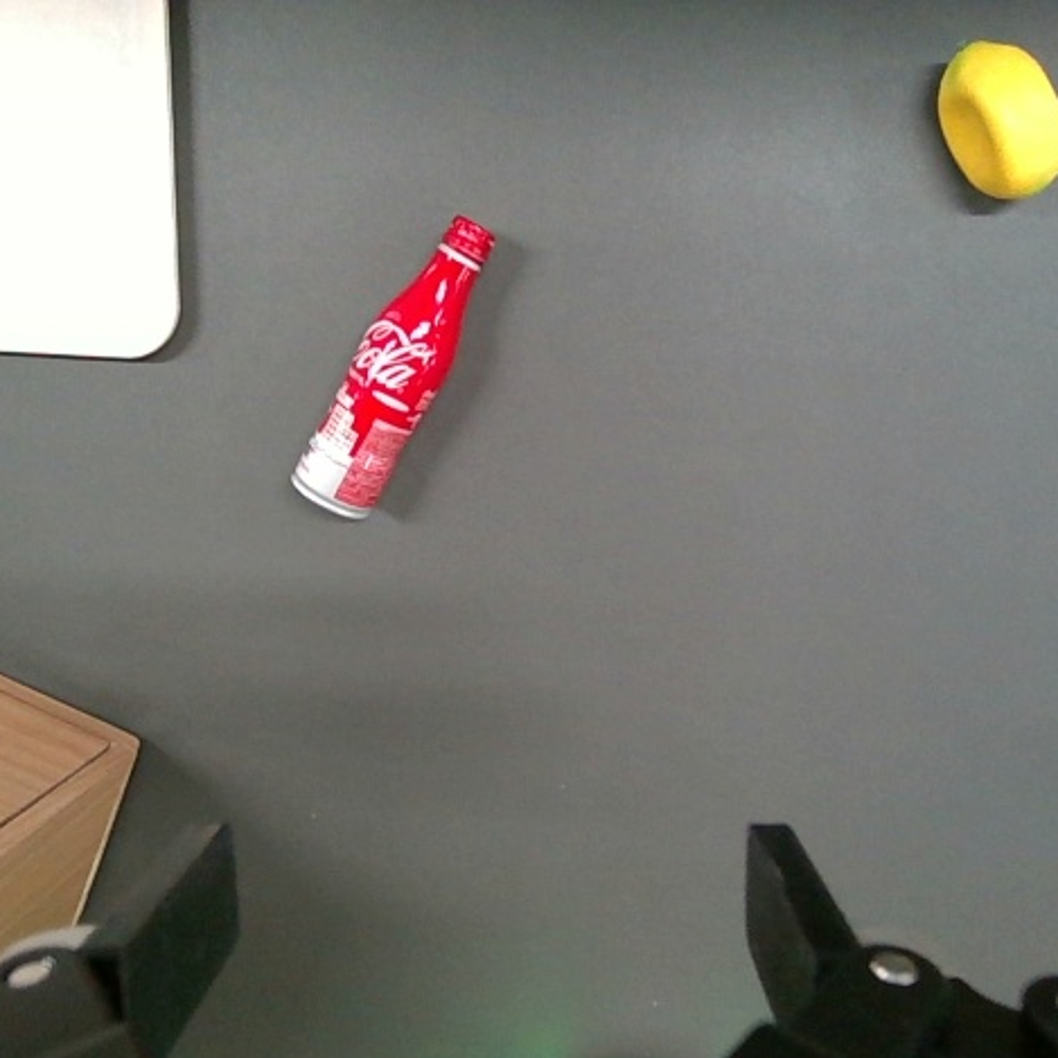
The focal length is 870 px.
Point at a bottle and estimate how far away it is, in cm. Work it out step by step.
Location: (398, 373)
Edge pixels: (327, 509), (473, 221)
Size in pixels = sqrt((473 - 327)**2 + (509 - 221)**2) = 323 px
Real size ~ 19.5 cm
Distance = focal length * real size / size in pixels = 870 * 19.5 / 323 = 52.5 cm
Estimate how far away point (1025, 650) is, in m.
0.555
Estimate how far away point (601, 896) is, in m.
0.613
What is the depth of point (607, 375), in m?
0.539
